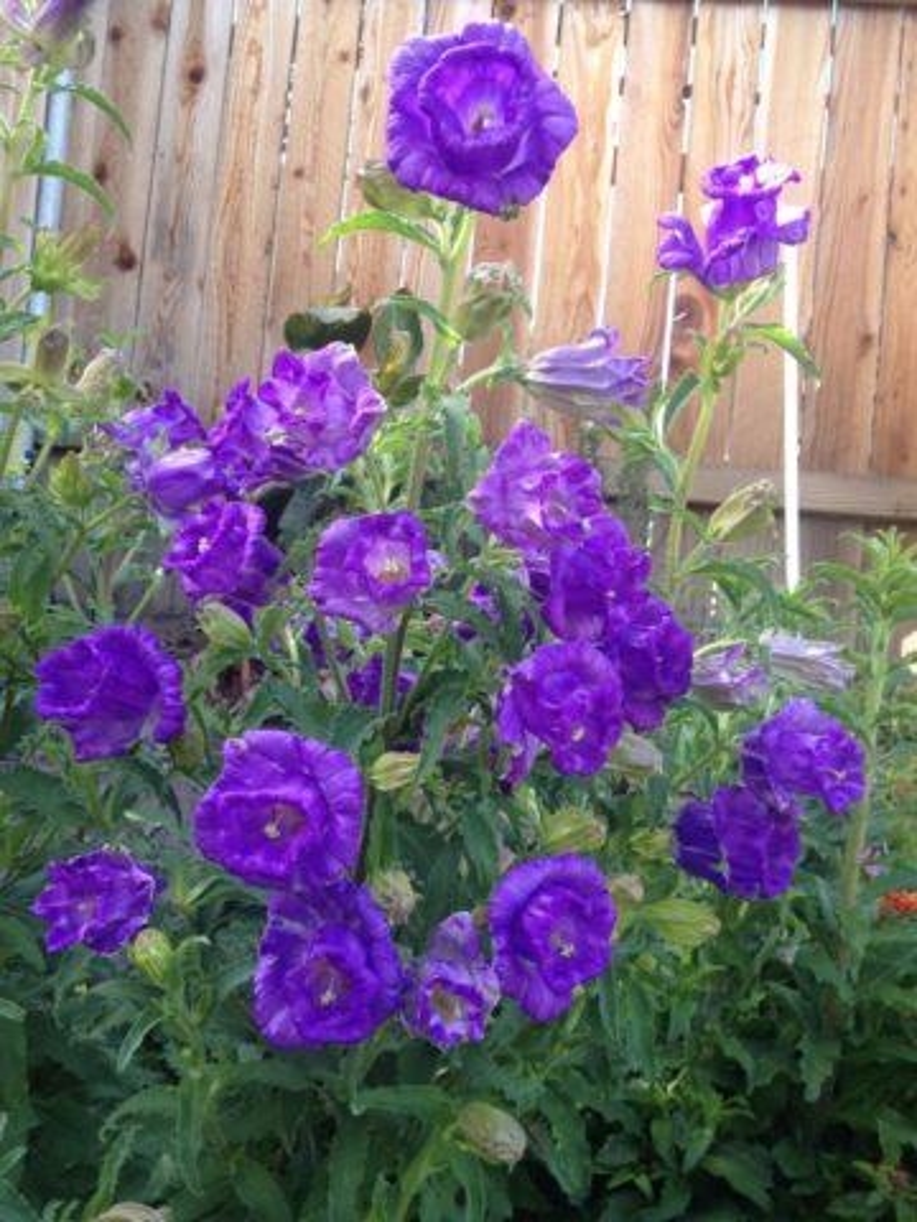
From the lens, the spot at x=299, y=874 is about 1.028 meters away.
The picture puts the green stem located at x=872, y=747 at a depth of 1.468 meters.
In the comparison between the white pipe located at x=793, y=423 and the green leaf located at x=383, y=227, the closer to the camera is the green leaf.
The purple flower located at x=475, y=118 is at a depth of 1.039 meters.
Measured from the camera, the green flower bud located at x=396, y=194 is 1.075 meters away.
The distance between the lens and the spot at x=533, y=92 is 1.043 meters.
